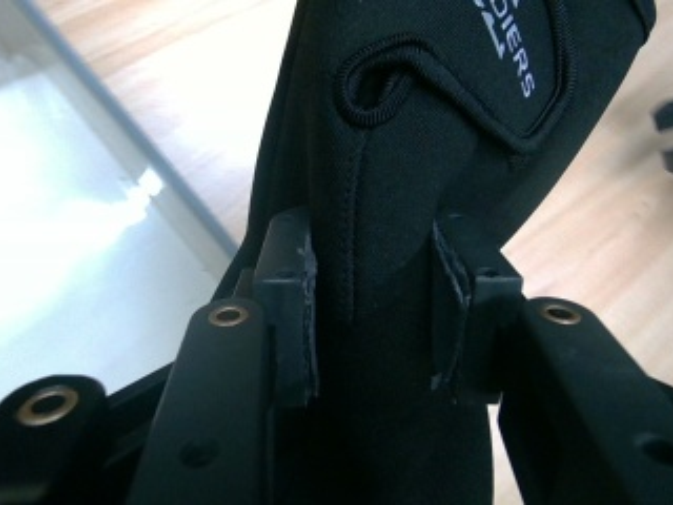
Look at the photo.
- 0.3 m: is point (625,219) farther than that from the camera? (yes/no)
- Yes
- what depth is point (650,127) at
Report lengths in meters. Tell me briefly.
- Estimated at 0.388 m.
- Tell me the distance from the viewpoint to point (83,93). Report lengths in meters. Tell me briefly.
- The depth is 0.289 m.
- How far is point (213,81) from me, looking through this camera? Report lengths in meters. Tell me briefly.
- About 0.310 m.
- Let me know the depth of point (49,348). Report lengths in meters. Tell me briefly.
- Approximately 0.250 m.
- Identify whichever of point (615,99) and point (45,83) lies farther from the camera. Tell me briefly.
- Point (615,99), it's more distant.
